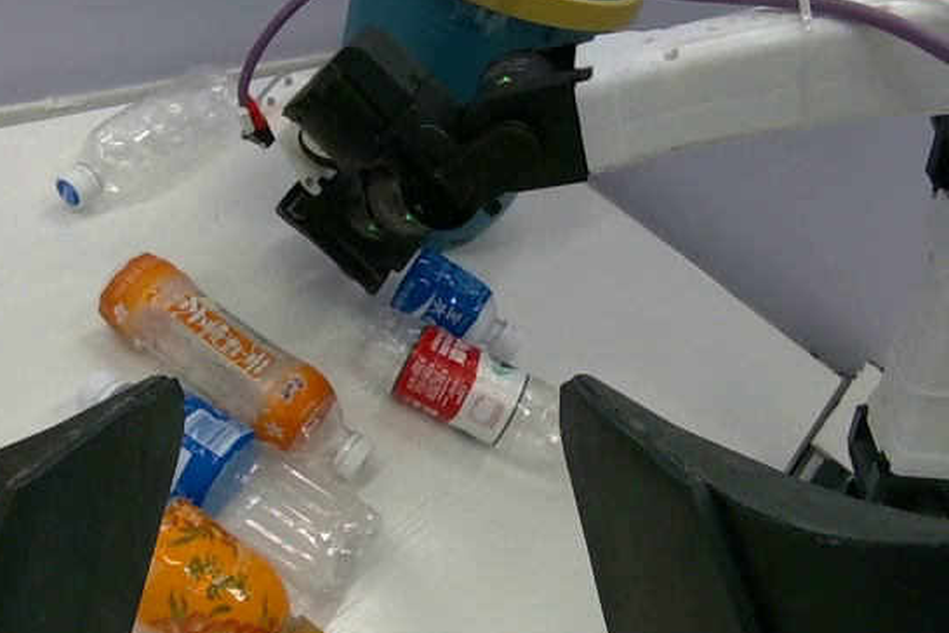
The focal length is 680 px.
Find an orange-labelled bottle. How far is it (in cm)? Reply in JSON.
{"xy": [152, 301], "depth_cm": 46.6}
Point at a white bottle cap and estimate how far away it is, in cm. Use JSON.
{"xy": [77, 185], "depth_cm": 56.4}
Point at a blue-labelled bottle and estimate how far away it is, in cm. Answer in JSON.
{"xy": [291, 513], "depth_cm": 42.1}
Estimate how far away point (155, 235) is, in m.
0.589
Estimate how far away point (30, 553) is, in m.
0.089
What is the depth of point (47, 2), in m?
0.631
